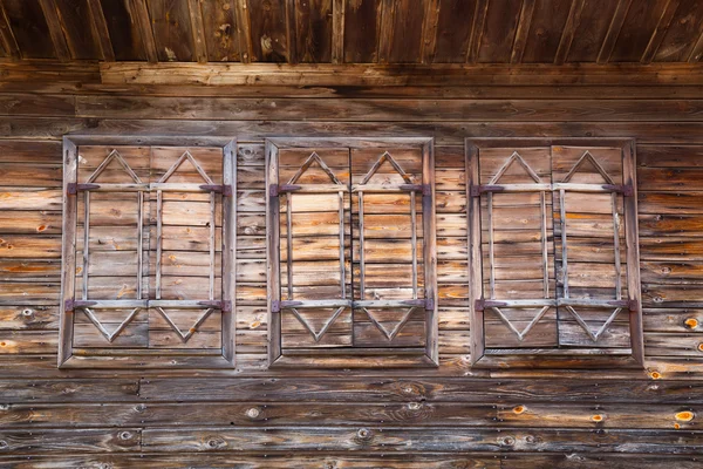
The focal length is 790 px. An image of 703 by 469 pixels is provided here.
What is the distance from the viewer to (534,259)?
6438 millimetres

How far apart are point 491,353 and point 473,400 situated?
41 centimetres

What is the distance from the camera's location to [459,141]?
6.64 metres

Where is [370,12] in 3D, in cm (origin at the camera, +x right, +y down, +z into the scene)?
(15, -174, 620)

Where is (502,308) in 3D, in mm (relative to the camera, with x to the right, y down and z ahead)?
(1215, 600, 6395)

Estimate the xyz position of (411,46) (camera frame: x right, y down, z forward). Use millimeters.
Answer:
(492, -1533, 6461)

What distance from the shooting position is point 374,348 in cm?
634

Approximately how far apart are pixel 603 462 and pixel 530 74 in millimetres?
3243

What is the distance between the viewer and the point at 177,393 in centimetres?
632

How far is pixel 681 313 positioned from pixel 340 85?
11.2 ft

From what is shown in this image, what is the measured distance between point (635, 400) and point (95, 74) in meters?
5.19

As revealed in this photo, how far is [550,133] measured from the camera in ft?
21.9

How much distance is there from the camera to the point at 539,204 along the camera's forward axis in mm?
6496

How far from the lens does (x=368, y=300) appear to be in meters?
6.36

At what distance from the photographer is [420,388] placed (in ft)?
20.9

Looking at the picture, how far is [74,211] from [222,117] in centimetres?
141

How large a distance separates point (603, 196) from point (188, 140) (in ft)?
11.4

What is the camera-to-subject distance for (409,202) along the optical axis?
6.50 metres
